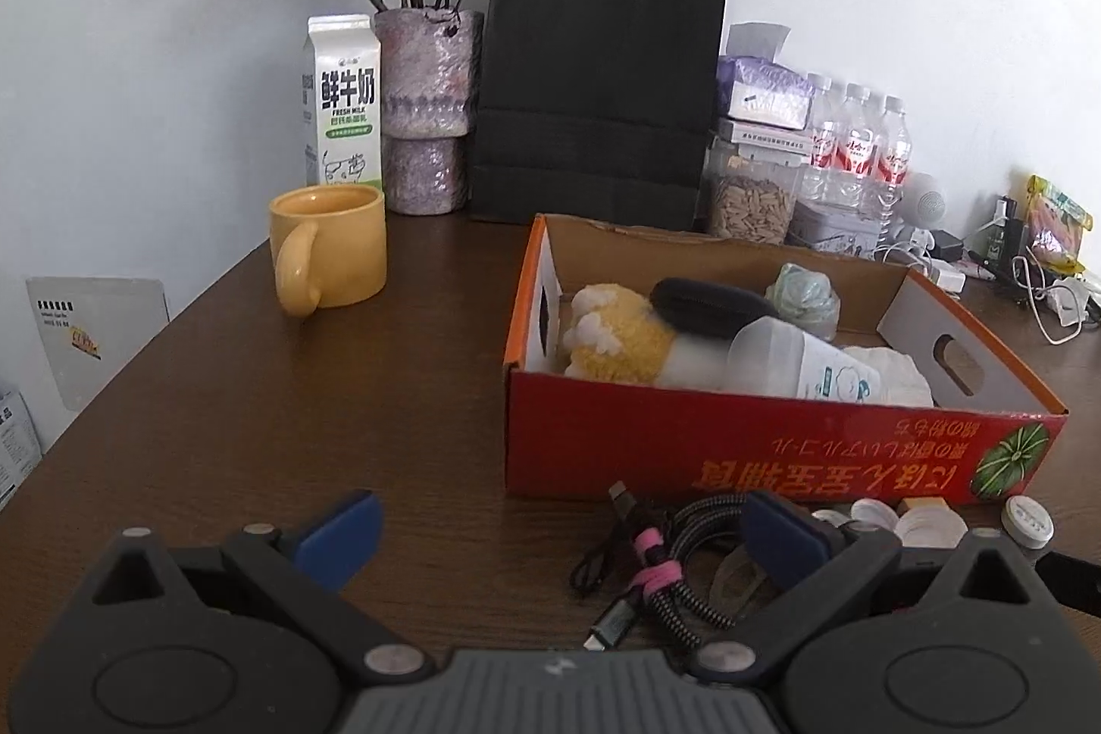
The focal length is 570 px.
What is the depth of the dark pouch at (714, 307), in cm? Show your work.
Physical span ≈ 3.1 cm
Edge pixels: (707, 341), (719, 284)
Span in pixels = √((719 − 707)² + (341 − 284)²) = 58 px
Depth = focal length × physical span / span in pixels = 570 × 3.1 / 58 = 30.5 cm
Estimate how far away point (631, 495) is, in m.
0.23
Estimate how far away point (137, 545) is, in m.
0.07
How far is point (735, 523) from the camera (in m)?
0.24
